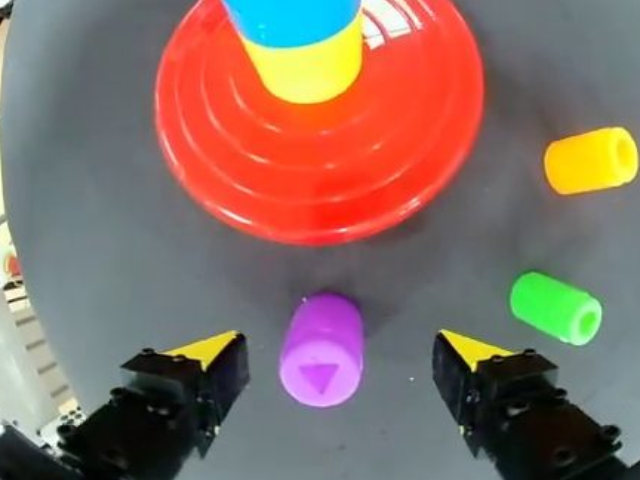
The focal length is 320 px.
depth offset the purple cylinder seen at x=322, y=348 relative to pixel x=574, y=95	-0.024 metres.
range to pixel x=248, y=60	0.126 metres.
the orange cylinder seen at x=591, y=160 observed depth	0.099 metres.
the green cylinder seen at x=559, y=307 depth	0.107 metres.
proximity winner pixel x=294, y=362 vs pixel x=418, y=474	Pixel x=294, y=362.
